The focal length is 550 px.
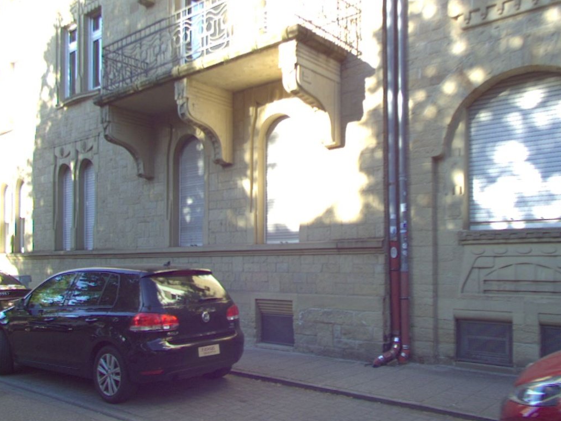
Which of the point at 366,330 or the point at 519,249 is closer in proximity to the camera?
the point at 519,249

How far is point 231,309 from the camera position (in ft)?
21.1

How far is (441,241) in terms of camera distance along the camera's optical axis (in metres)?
7.57

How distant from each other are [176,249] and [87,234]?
369 cm

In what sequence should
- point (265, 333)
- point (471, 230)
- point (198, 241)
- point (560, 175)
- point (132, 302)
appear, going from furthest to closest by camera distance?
point (198, 241)
point (265, 333)
point (471, 230)
point (560, 175)
point (132, 302)

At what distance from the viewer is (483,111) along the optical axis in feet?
24.9

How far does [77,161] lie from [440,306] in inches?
367

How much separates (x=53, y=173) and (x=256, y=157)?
22.4ft

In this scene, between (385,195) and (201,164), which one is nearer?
(385,195)

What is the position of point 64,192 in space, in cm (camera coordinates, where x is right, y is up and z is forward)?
(-548, 43, 1377)

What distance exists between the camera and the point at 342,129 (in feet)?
27.0

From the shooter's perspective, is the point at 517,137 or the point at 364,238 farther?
the point at 364,238

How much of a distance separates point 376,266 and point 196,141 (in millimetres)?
4691

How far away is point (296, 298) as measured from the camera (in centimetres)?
850

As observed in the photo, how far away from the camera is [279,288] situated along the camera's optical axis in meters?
8.79

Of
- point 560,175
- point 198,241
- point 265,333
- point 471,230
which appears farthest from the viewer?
point 198,241

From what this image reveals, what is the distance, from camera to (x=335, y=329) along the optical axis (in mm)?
8016

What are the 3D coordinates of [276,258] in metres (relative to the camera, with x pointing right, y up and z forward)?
(-0.07, -0.76, 8.89)

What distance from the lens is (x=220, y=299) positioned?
6.32m

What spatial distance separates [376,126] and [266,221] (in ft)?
8.38

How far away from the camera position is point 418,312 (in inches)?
298

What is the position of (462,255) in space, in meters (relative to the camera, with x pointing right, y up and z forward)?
(2.42, -0.58, 7.35)

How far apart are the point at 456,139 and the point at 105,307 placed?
5.03 m
